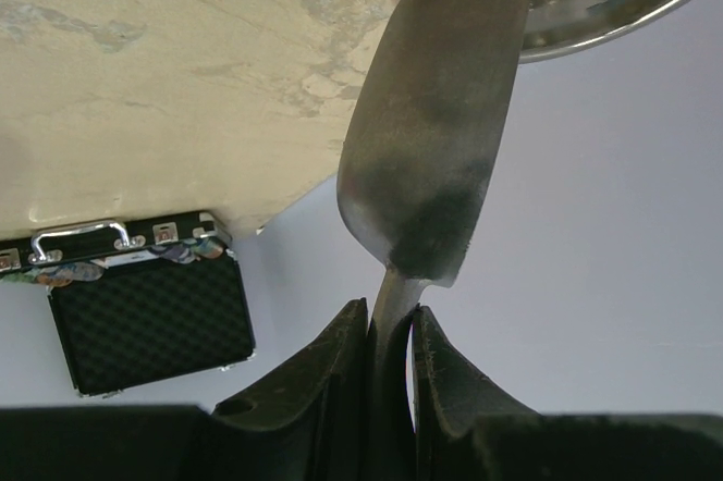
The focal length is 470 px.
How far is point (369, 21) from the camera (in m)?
0.270
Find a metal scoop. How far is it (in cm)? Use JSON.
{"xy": [421, 145], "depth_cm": 11.1}
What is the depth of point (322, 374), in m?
0.084
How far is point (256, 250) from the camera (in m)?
0.968
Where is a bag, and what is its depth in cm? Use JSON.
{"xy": [139, 276], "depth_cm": 80.3}
